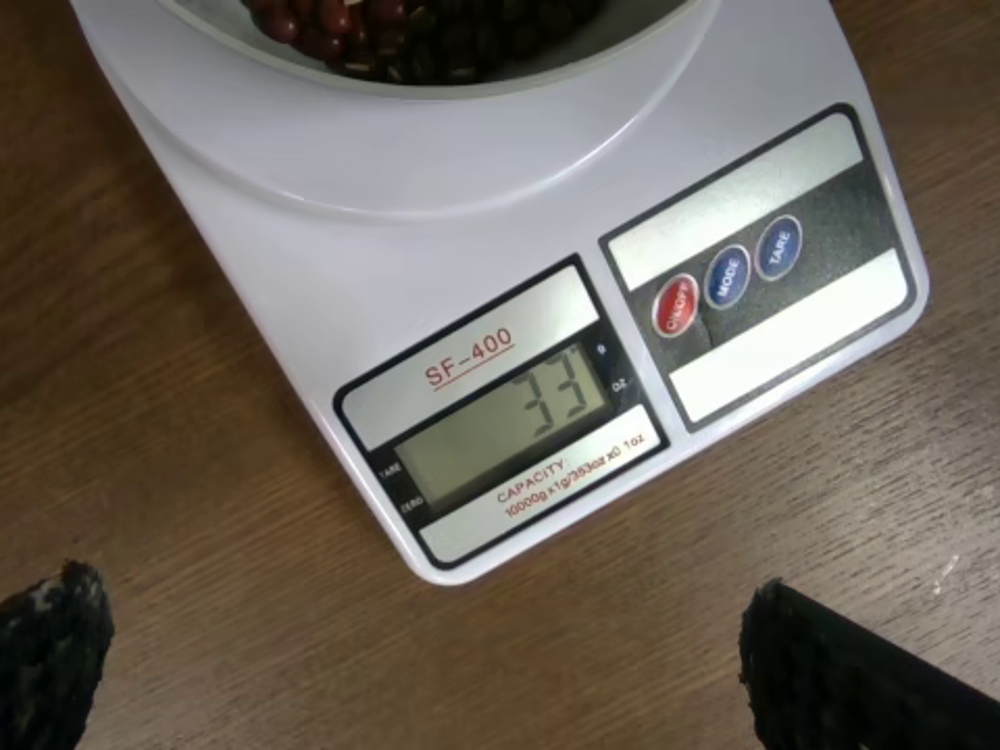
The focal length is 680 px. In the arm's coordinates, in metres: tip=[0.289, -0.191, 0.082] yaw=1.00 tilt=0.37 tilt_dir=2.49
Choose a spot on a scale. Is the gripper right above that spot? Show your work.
Scale: pixel (559, 259)
Going straight down, the gripper lands at: (425, 487)
Offset right in the image ≈ 0.031 m
Offset up in the image ≈ 0.056 m
Image right, in the arm's axes = (cos(yaw), sin(yaw)) = (cos(1.00), sin(1.00)) = (0.540, 0.841)
Image up, in the arm's axes = (-sin(yaw), cos(yaw)) = (-0.841, 0.540)
Move = offset right × image right + offset up × image up = 0.031 × (0.540, 0.841) + 0.056 × (-0.841, 0.540) = (-0.030, 0.056) m
Goal = tip + move = (0.289, -0.191) + (-0.030, 0.056) = (0.259, -0.135) m
Length of the move = √((-0.030)² + 0.056²) = 0.064 m
Lined up (within 0.02 m)? 0.064 ≥ 0.02, so no
